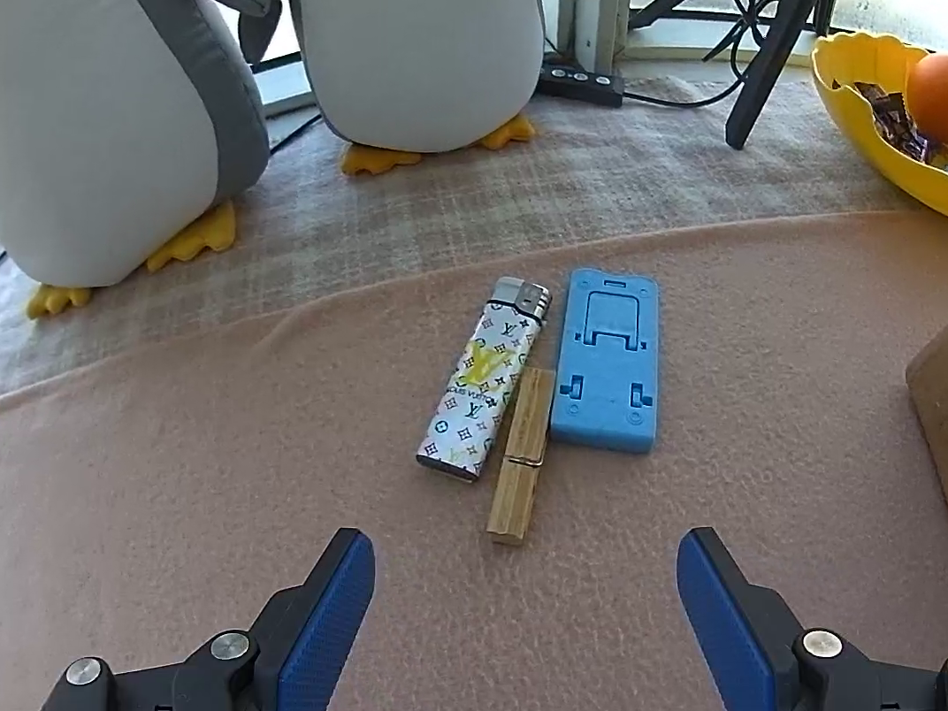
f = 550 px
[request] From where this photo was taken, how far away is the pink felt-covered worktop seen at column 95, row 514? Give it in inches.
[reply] 7 inches
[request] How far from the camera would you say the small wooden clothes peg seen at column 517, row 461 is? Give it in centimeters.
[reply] 17 centimeters
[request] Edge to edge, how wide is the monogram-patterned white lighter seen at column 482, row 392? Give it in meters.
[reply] 0.02 meters
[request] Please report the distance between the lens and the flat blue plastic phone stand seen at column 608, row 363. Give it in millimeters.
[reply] 197 millimeters
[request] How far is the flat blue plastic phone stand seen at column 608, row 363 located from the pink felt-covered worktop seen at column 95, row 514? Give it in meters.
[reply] 0.22 meters
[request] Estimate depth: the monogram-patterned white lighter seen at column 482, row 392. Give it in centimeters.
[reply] 19 centimeters
